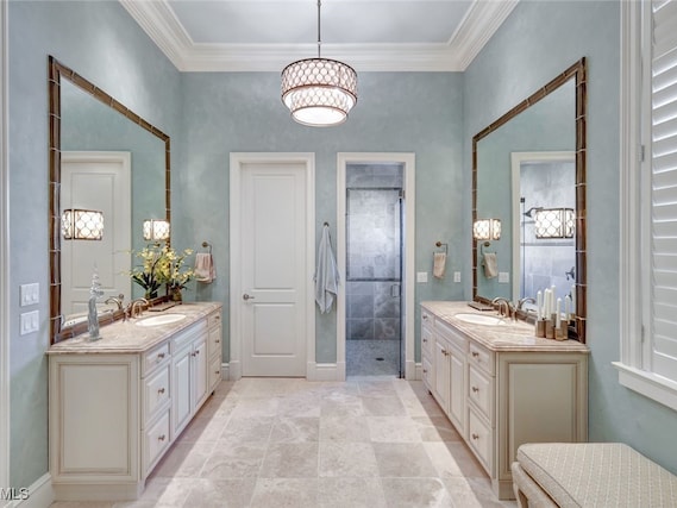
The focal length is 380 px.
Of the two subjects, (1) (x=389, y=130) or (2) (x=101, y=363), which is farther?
(1) (x=389, y=130)

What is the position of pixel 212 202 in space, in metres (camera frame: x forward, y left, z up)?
(3.94, 1.32, 0.54)

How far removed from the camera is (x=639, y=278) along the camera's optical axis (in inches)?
70.3

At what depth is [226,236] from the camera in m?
3.95

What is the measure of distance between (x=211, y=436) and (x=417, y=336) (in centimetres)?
222

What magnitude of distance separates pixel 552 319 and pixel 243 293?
113 inches

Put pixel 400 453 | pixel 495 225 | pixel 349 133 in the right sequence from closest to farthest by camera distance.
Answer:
1. pixel 400 453
2. pixel 495 225
3. pixel 349 133

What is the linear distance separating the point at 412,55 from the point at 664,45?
259cm

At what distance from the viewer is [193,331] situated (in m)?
2.95

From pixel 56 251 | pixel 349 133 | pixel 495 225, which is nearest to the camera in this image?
pixel 56 251

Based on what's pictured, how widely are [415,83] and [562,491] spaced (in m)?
3.68

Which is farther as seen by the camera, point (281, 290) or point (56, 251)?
point (281, 290)

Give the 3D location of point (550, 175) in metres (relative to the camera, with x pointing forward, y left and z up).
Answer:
(2.48, -1.36, 0.50)

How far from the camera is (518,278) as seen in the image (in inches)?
114

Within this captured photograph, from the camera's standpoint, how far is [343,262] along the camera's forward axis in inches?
159

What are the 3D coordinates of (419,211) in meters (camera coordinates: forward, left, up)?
(4.03, -0.85, 0.45)

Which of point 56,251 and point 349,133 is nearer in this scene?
point 56,251

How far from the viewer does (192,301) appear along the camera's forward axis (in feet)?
12.7

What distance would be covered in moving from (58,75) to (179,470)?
2458 millimetres

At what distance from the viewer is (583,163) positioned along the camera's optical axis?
7.07ft

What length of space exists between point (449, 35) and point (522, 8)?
0.95 metres

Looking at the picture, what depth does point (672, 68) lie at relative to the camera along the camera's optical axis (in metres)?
1.62

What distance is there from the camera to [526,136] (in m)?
2.77
